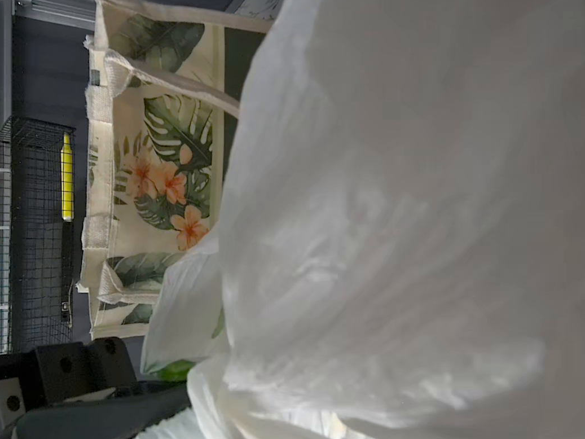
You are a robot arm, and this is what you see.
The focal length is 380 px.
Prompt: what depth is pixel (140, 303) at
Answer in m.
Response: 0.305 metres

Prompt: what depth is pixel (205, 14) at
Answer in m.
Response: 0.334 metres

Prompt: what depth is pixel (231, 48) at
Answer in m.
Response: 0.344 metres

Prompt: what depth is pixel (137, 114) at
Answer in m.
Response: 0.287 metres

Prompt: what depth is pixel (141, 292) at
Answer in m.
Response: 0.287 metres

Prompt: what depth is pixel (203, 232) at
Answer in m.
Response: 0.329 metres

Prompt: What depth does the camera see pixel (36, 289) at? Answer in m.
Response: 0.561 metres

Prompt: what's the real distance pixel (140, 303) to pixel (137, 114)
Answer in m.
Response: 0.148 metres

